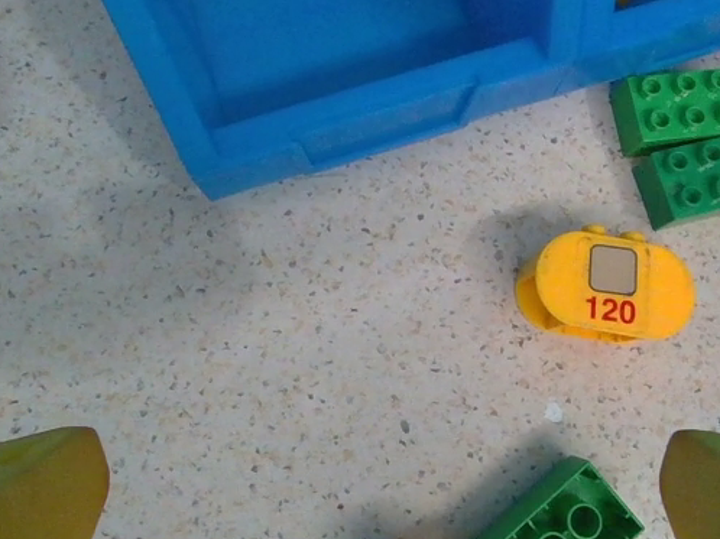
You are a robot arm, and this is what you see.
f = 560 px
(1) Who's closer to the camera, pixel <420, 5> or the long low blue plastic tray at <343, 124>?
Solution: the long low blue plastic tray at <343, 124>
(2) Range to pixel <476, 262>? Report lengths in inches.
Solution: around 9.9 inches
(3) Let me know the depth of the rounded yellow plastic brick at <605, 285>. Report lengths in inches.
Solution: around 8.5 inches
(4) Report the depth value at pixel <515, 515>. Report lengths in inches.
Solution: around 8.6 inches
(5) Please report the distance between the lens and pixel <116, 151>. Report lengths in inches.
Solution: around 10.3 inches
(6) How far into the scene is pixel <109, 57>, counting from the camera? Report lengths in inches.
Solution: around 10.7 inches
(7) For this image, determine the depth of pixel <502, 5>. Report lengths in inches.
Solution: around 9.1 inches
